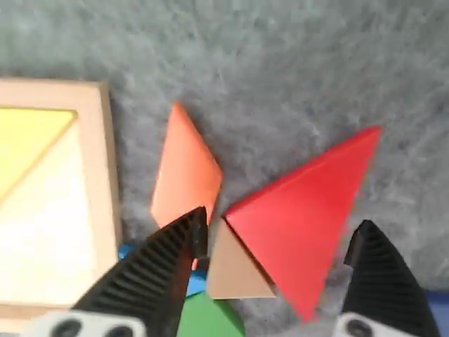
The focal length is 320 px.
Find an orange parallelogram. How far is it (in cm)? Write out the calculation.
Pixel: (184, 176)
Endpoints: (160, 163), (221, 176)
Size in the image = √((221 − 160)² + (176 − 163)²) = 62 px
Real size ≈ 2.6 cm
Depth = focal length × real size ÷ size in the image = 320 × 2.6 ÷ 62 = 13.4 cm
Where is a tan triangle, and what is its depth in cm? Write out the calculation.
Pixel: (236, 271)
Endpoints: (206, 288), (250, 255)
Size in the image = √((250 − 206)² + (288 − 255)²) = 55 px
Real size ≈ 2.6 cm
Depth = focal length × real size ÷ size in the image = 320 × 2.6 ÷ 55 = 15.1 cm
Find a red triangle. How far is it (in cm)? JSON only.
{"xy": [302, 207], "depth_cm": 13.5}
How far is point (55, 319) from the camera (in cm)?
7.2
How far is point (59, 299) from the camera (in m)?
0.160
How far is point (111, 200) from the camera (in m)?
0.136
